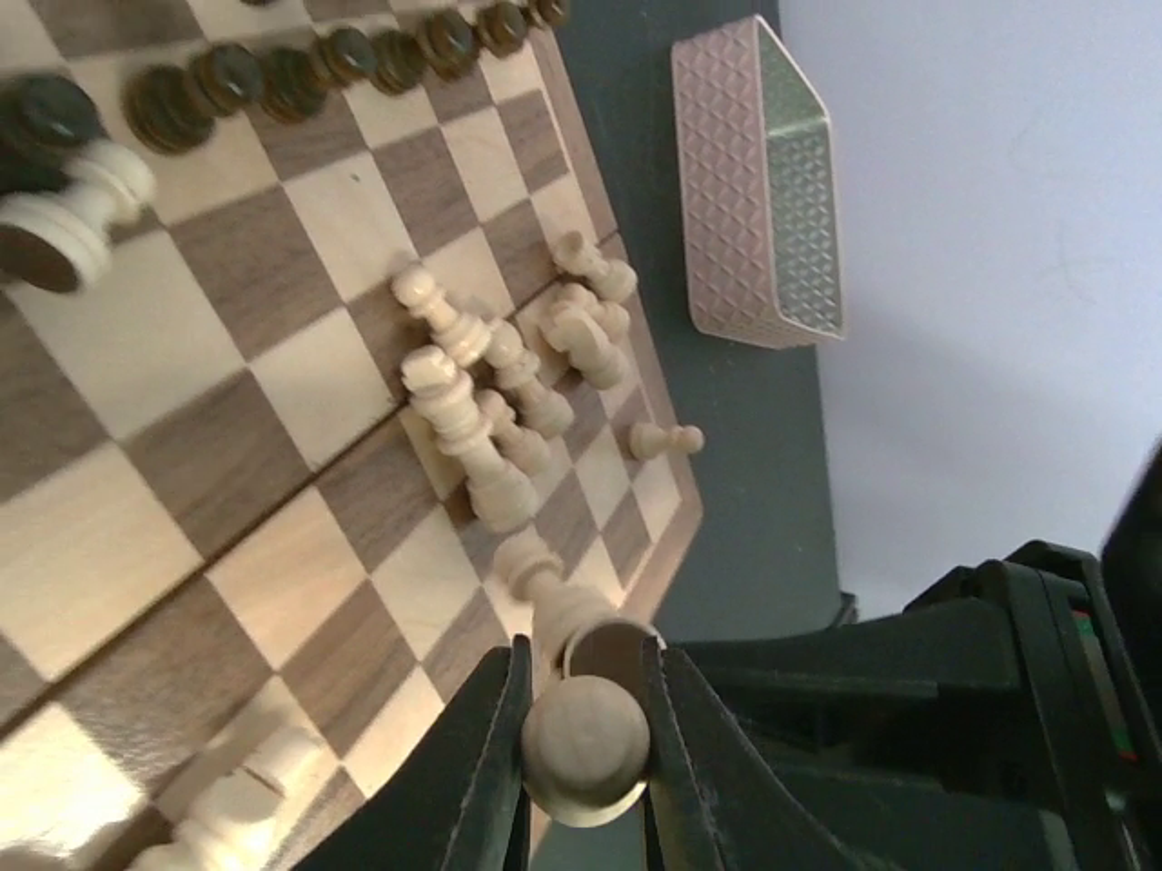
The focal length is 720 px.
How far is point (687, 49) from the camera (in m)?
0.403
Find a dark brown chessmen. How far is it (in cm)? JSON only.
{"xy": [175, 104], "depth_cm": 12.8}
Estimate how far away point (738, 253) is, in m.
0.391
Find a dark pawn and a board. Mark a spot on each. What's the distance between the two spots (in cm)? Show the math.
Dark pawn: pixel (445, 37), depth ≈ 16.9 cm
Board: pixel (244, 545), depth ≈ 14.5 cm
Offset across the image ≈ 12.4 cm
Depth offset = 16.9 − 14.5 = 2.4 cm
Distance = √(offset across the image² + depth offset²) = √(12.4² + 2.4²) = 12.6 cm
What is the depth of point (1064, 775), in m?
0.123
